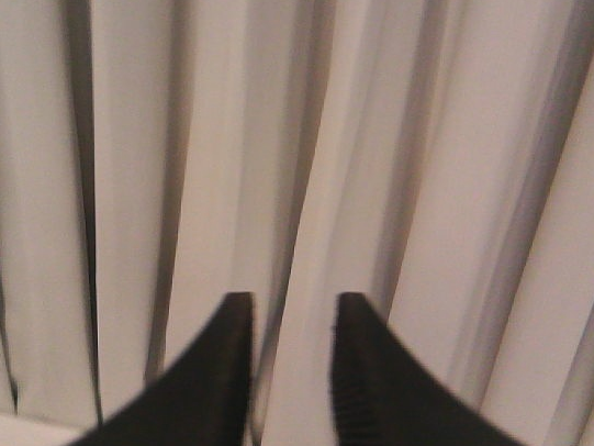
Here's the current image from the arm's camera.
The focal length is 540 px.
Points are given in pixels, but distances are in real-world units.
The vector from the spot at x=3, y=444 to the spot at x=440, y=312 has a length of 55.3 cm.
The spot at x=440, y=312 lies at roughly 56.8 cm from the camera.
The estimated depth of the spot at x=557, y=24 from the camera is 45.8 cm.
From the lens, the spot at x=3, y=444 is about 68.2 cm away.
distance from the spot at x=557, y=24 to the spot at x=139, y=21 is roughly 36.9 cm
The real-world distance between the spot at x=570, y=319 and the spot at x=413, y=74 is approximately 28.8 cm.
